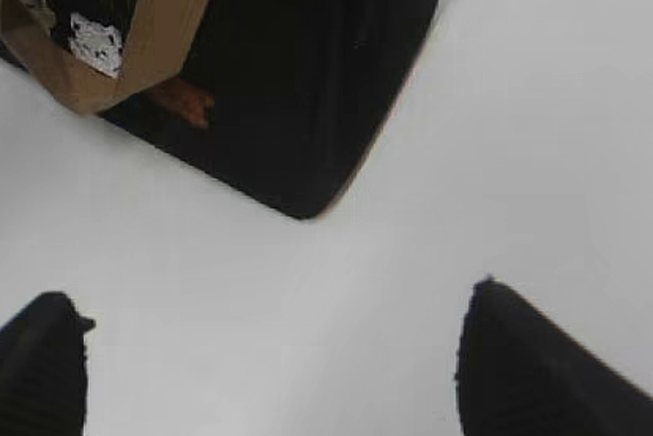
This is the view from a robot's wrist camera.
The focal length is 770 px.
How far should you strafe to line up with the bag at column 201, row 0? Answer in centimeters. Left 2.6 cm.
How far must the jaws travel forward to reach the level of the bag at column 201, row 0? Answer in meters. Approximately 0.211 m.
